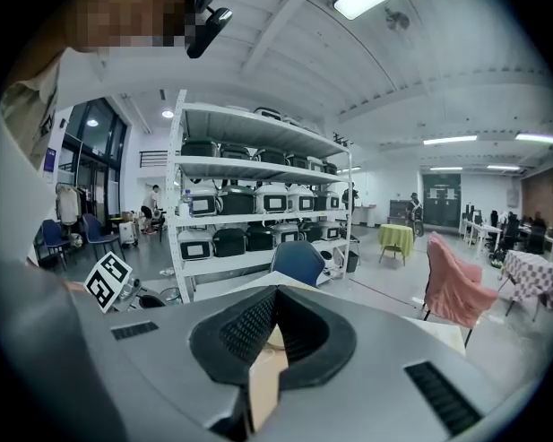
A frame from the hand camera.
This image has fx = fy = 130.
additional distance pixel (x=355, y=162) beyond pixel (x=391, y=265): 9 ft
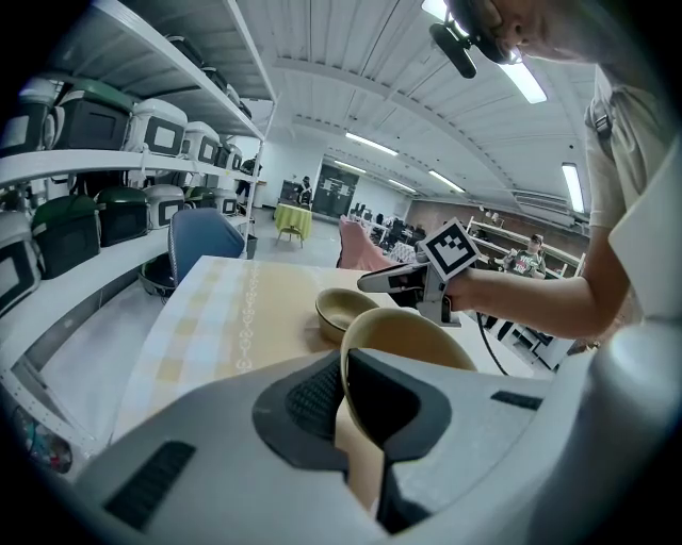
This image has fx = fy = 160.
additional distance pixel (x=269, y=194) beyond pixel (x=335, y=276): 13 ft
